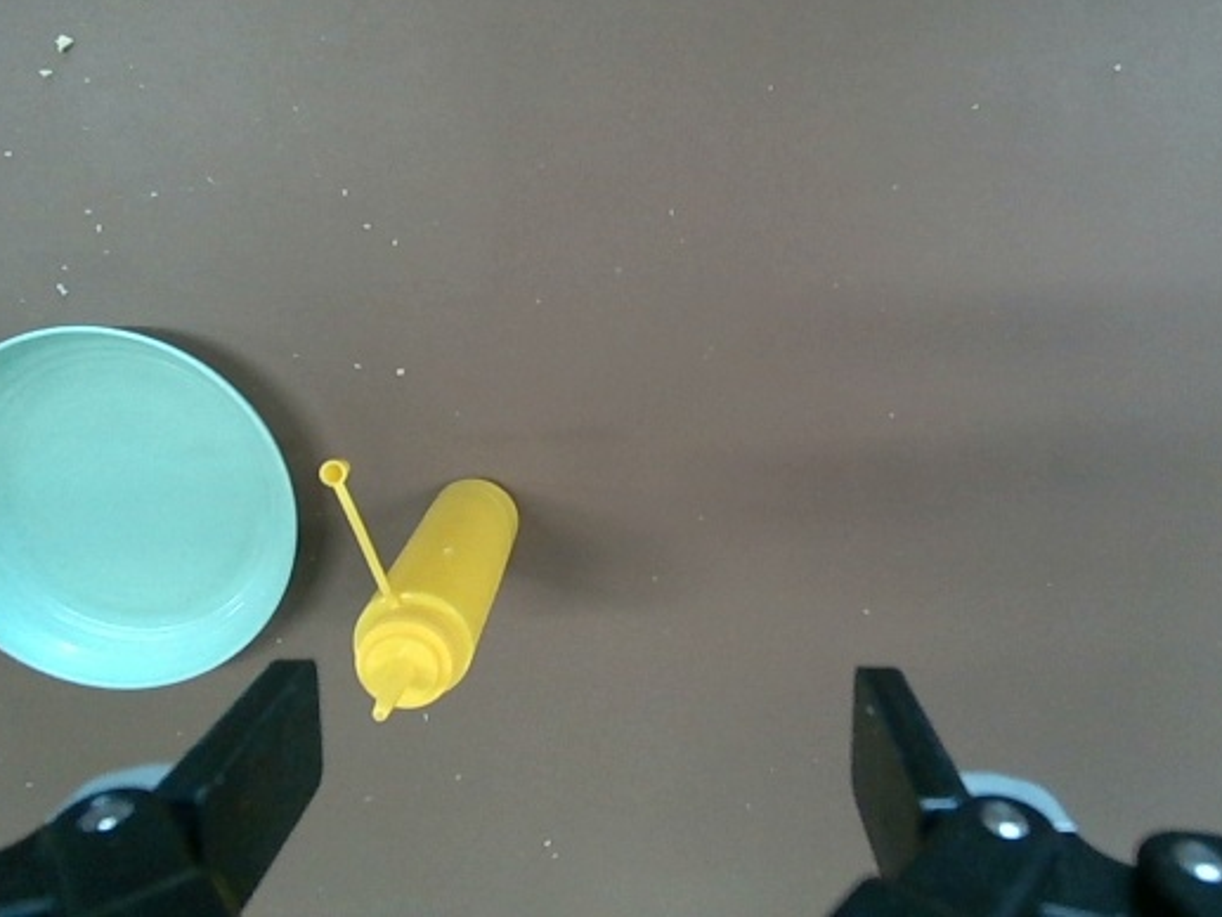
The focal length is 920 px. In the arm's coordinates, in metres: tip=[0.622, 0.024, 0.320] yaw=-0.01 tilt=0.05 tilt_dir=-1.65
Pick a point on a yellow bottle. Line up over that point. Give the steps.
Yellow bottle: pixel (421, 622)
Spot straight below the gripper: (631, 364)
Error right in the image ≈ -0.079 m
Error up in the image ≈ -0.073 m
Image right, in the arm's axes = (cos(yaw), sin(yaw)) = (cos(-0.01), sin(-0.01)) = (1.000, -0.010)
Image up, in the arm's axes = (-sin(yaw), cos(yaw)) = (0.010, 1.000)
Move = error right × image right + error up × image up = -0.079 × (1.000, -0.010) + (-0.073) × (0.010, 1.000) = (-0.080, -0.072) m
New position = tip + move = (0.622, 0.024) + (-0.080, -0.072) = (0.542, -0.048) m
Distance to move = √((-0.080)² + (-0.072)²) = 0.108 m
Already lined up (within 0.02 m)? 0.108 ≥ 0.02, so no
